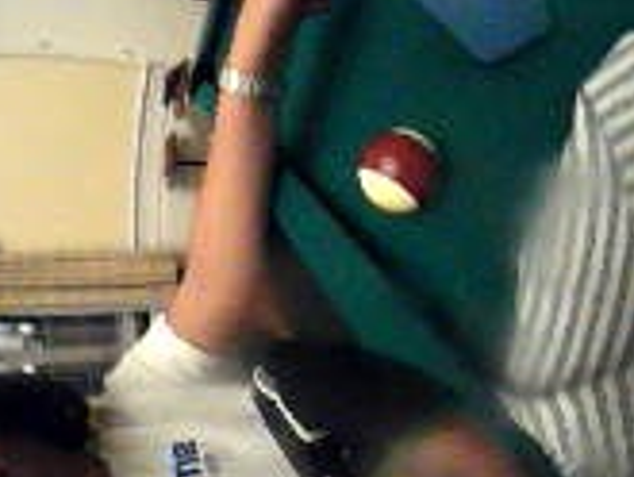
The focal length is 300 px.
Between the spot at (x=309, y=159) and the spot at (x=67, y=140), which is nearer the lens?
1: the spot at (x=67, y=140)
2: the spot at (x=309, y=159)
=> 2
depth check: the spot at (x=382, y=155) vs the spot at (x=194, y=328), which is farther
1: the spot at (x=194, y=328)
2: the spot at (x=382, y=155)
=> 1
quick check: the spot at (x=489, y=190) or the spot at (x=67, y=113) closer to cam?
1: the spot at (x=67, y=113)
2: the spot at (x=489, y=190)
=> 2
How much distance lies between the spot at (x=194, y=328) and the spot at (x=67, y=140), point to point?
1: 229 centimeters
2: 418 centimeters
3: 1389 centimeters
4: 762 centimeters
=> 1
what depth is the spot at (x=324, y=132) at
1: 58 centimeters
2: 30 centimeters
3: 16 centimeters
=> 2
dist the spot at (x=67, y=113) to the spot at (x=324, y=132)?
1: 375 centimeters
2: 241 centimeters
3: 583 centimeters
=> 2
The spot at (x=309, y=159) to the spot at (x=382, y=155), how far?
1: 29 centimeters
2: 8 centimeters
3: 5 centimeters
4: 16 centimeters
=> 4
